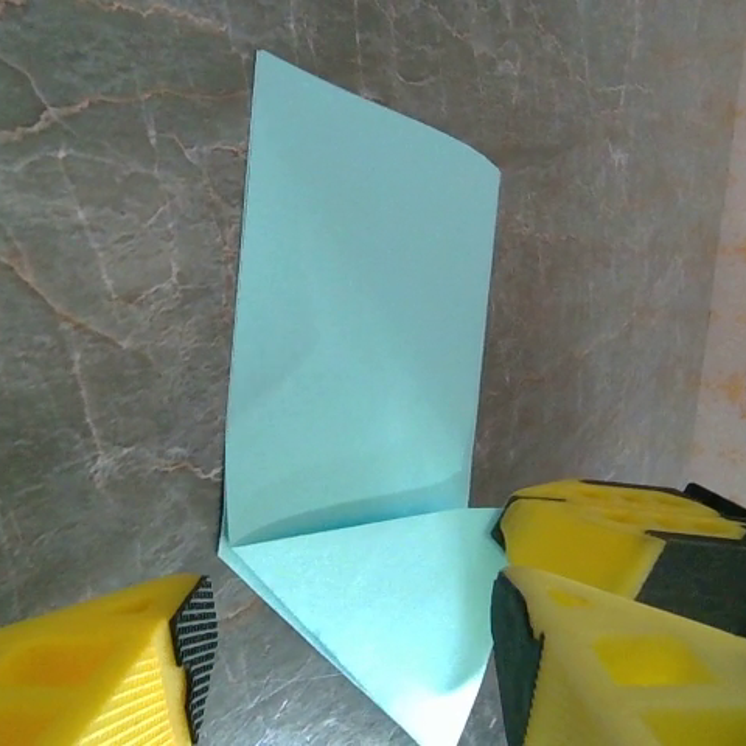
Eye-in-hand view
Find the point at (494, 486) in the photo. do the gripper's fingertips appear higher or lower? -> In the photo, the gripper's fingertips appear lower than the point at (494, 486).
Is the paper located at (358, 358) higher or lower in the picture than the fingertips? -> In the picture, the paper located at (358, 358) appears higher than the fingertips.
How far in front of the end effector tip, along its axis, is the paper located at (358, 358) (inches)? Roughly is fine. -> Looking down the gripper's axis, the fingertips are behind the paper located at (358, 358) by 3in.
